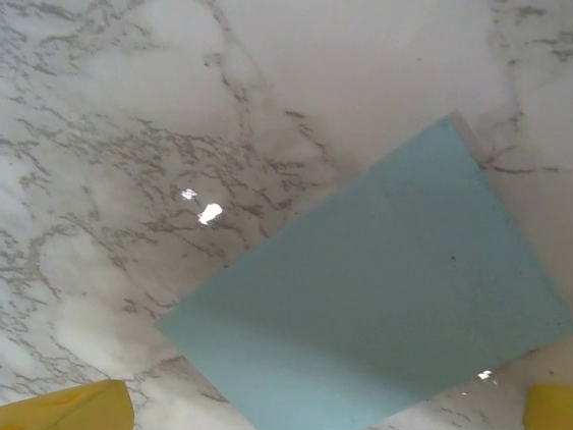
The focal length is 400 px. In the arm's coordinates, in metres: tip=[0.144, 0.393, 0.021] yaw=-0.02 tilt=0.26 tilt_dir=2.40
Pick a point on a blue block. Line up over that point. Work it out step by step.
Blue block: pixel (371, 296)
Going straight down, the gripper lands at: (332, 391)
Gap right in the picture ≈ 0.009 m
Gap up in the picture ≈ 0.026 m
Picture right, in the arm's axes = (cos(yaw), sin(yaw)) = (cos(-0.02), sin(-0.02)) = (1.000, -0.020)
Picture up, in the arm's axes = (-sin(yaw), cos(yaw)) = (0.020, 1.000)
Move = gap right × picture right + gap up × picture up = 0.009 × (1.000, -0.020) + 0.026 × (0.020, 1.000) = (0.010, 0.026) m
Target = tip + move = (0.144, 0.393) + (0.010, 0.026) = (0.154, 0.419) m
Length of the move = √(0.010² + 0.026²) = 0.028 m
Lined up before moving (within 0.02 m)? 0.028 ≥ 0.02, so no
